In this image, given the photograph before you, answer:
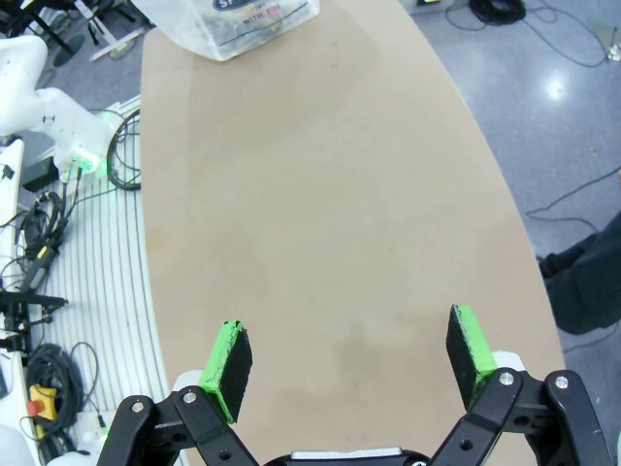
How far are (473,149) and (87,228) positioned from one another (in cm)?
67.7

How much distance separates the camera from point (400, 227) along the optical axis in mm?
449

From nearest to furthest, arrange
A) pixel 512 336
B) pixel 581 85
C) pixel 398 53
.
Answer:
pixel 512 336 < pixel 398 53 < pixel 581 85

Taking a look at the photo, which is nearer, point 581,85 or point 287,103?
point 287,103

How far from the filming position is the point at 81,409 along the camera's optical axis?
454 mm

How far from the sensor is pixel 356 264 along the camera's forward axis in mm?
445

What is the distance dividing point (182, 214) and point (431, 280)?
1.188ft

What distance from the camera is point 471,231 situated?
42.6 centimetres

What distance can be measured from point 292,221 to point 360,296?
13.4 centimetres

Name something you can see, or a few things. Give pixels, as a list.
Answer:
- bag [243,18]

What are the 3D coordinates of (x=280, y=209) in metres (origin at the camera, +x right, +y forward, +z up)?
(-0.047, 0.480, 0.042)

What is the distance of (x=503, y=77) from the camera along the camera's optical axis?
133.6 centimetres

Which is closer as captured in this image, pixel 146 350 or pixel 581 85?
pixel 146 350

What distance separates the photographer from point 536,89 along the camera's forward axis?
1.30 metres

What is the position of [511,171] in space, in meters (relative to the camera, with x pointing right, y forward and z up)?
(0.756, 1.196, 0.263)

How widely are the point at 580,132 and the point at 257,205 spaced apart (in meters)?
1.51

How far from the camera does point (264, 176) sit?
494 millimetres

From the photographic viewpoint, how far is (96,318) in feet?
1.68
